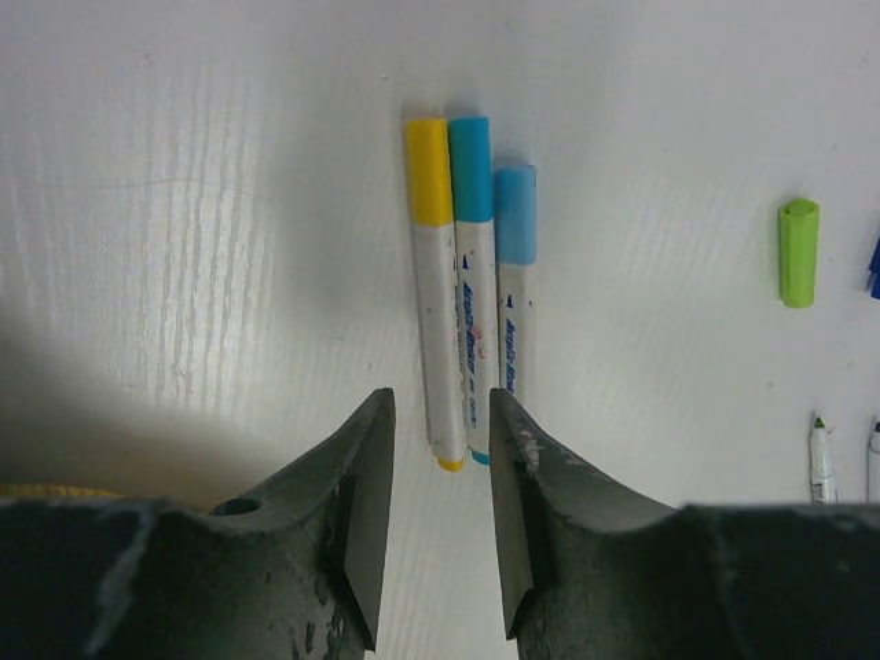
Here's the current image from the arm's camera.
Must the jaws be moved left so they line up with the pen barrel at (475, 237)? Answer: nope
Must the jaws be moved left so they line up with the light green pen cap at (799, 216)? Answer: nope
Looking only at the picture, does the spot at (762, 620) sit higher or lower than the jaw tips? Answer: lower
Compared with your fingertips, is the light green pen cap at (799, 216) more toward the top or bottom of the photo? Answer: top
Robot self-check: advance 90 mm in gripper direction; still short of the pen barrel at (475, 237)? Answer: nope
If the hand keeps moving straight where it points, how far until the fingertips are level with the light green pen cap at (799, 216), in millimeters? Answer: 76 mm
